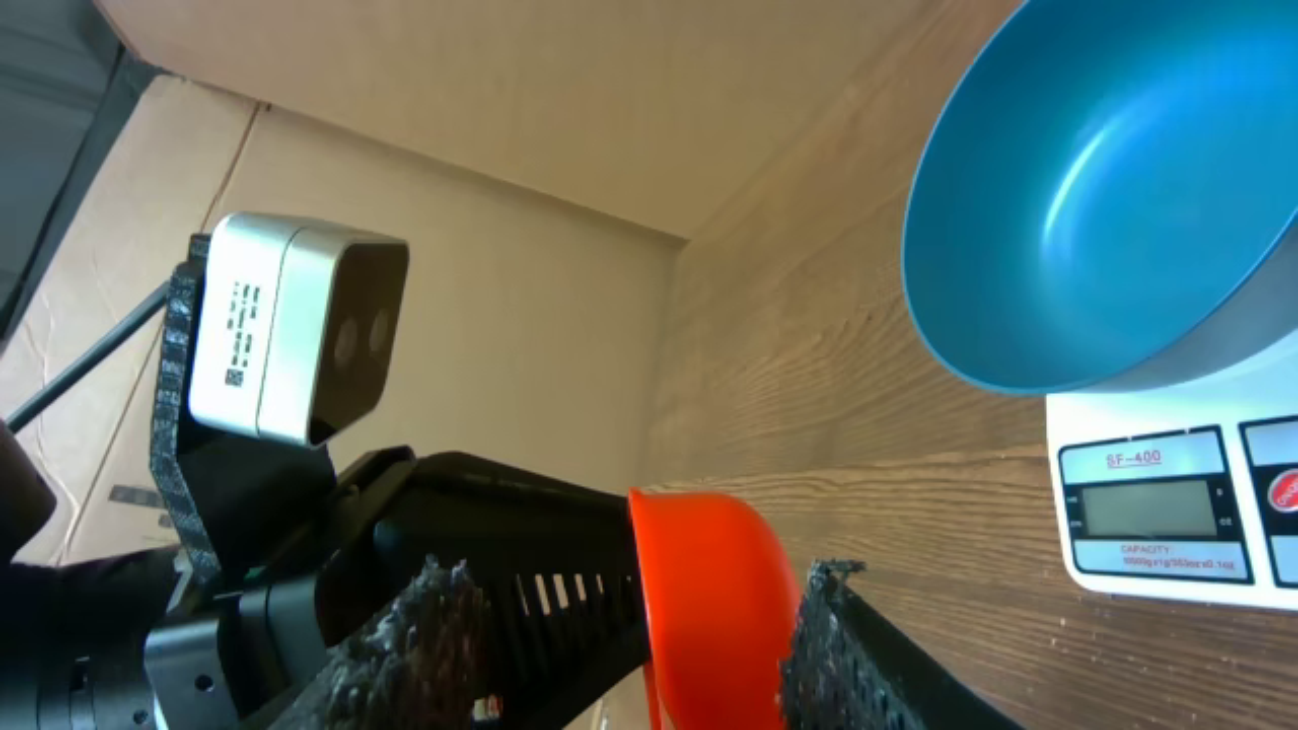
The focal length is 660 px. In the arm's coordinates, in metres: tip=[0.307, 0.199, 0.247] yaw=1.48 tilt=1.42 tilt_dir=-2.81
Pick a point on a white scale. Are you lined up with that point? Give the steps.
White scale: at (1173, 457)
Going straight down, the gripper lands: right of the picture
Gap right in the picture: about -0.042 m
Gap up in the picture: about 0.104 m
Picture right, in the arm's axes = (cos(yaw), sin(yaw)) = (cos(1.48), sin(1.48)) = (0.091, 0.996)
Picture up, in the arm's axes = (-sin(yaw), cos(yaw)) = (-0.996, 0.091)
Move = gap right * picture right + gap up * picture up = -0.042 * (0.091, 0.996) + 0.104 * (-0.996, 0.091) = (-0.107, -0.032) m
Goal = tip + move = (0.307, 0.199) + (-0.107, -0.032) = (0.200, 0.167) m
Distance to move = sqrt((-0.107)^2 + (-0.032)^2) = 0.112 m
Lined up (within 0.02 m)? 0.112 >= 0.02, so no
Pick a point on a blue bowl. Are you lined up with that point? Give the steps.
Blue bowl: at (1106, 189)
Going straight down, the gripper lands: right of the picture
Gap right in the picture: about 0.002 m
Gap up in the picture: about 0.210 m
Picture right, in the arm's axes = (cos(yaw), sin(yaw)) = (cos(1.48), sin(1.48)) = (0.091, 0.996)
Picture up, in the arm's axes = (-sin(yaw), cos(yaw)) = (-0.996, 0.091)
Move = gap right * picture right + gap up * picture up = 0.002 * (0.091, 0.996) + 0.210 * (-0.996, 0.091) = (-0.209, 0.021) m
Goal = tip + move = (0.307, 0.199) + (-0.209, 0.021) = (0.098, 0.220) m
Distance to move = sqrt((-0.209)^2 + 0.021^2) = 0.210 m
Lined up (within 0.02 m)? 0.210 >= 0.02, so no
